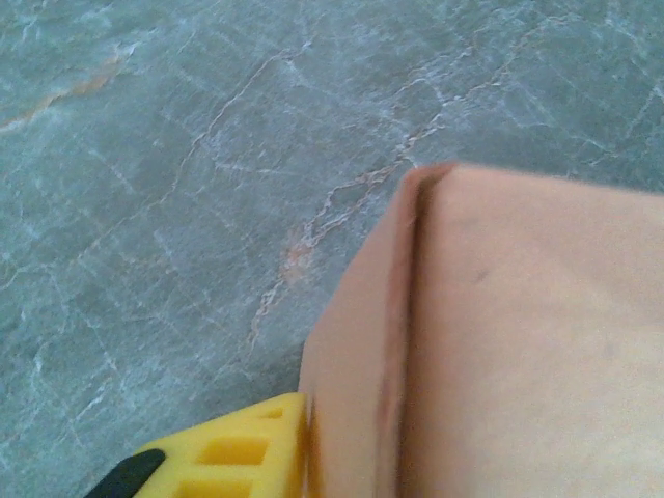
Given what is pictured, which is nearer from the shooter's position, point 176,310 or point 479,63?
point 176,310

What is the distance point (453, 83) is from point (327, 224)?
0.294 feet

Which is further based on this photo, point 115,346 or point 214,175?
point 214,175

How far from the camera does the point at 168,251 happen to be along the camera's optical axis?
0.433 feet

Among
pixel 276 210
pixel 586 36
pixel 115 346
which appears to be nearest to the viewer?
pixel 115 346

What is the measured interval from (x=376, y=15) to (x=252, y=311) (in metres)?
0.143

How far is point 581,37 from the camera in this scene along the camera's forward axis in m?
0.200

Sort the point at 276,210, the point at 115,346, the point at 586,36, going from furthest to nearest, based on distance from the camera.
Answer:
the point at 586,36, the point at 276,210, the point at 115,346

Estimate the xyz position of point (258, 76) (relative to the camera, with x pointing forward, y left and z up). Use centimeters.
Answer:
(16.0, 2.7, 6.9)

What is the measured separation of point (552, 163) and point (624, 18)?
0.110 m

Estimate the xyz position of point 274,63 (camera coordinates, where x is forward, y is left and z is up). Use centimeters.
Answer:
(16.4, 2.1, 7.5)

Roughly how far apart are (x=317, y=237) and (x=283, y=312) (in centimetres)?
2.9

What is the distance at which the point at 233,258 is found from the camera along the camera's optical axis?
5.31 inches

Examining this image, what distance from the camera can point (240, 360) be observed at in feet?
0.410

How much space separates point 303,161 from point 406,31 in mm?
84

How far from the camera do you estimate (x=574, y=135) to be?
178 millimetres

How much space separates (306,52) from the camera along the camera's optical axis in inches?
6.62

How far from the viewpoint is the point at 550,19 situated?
201 mm

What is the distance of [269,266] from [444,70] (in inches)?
4.63

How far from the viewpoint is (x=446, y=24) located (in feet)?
0.614

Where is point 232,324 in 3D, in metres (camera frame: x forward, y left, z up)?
(0.128, 0.030, -0.023)

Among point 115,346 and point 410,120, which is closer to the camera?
point 115,346

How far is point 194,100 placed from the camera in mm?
152
